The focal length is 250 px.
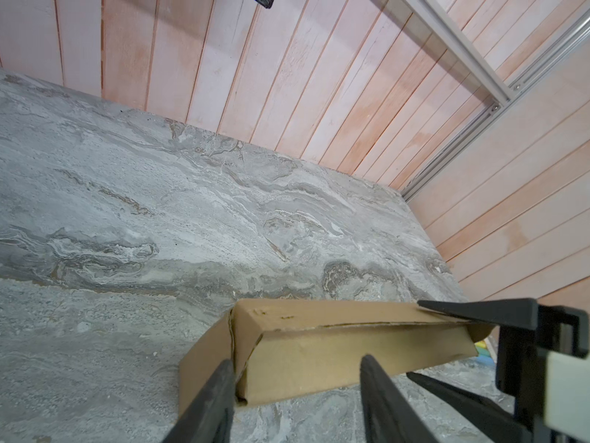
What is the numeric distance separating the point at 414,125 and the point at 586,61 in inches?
15.50

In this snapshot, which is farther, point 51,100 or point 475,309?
point 51,100

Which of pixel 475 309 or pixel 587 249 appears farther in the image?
pixel 587 249

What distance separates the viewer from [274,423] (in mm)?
273

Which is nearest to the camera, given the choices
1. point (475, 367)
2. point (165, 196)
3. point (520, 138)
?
point (165, 196)

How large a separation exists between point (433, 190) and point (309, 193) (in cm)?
52.9

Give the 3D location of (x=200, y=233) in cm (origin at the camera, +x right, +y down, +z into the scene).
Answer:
(-14.2, 1.7, 37.3)

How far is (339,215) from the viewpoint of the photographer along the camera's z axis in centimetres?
60.2

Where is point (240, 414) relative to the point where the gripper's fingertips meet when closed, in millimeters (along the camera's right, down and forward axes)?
(-58, 140, 170)

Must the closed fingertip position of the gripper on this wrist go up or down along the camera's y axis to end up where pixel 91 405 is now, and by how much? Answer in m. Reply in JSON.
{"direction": "down", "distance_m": 0.096}

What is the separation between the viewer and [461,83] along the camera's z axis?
67.0cm

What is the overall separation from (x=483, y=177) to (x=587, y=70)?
0.293 metres

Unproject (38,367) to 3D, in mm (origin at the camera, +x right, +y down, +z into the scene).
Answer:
(-221, 117, 211)

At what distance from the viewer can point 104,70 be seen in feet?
1.379

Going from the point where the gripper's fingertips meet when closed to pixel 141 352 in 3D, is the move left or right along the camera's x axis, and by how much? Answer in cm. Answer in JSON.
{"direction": "left", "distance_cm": 15.7}

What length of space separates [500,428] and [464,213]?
0.748 m

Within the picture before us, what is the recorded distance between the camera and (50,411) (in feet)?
0.655

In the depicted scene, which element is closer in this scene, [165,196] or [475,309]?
[475,309]

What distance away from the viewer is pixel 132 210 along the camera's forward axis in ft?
1.120

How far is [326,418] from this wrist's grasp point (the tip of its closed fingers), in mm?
278

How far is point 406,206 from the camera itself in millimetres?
861

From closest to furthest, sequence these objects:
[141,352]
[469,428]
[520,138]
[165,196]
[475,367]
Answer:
[141,352], [165,196], [469,428], [475,367], [520,138]

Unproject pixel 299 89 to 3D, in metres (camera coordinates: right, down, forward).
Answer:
(0.010, -0.267, 0.547)

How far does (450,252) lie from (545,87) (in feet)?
1.563

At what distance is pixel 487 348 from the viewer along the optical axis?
55.4 centimetres

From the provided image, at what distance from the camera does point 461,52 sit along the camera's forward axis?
54.7 cm

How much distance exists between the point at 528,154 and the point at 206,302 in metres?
0.871
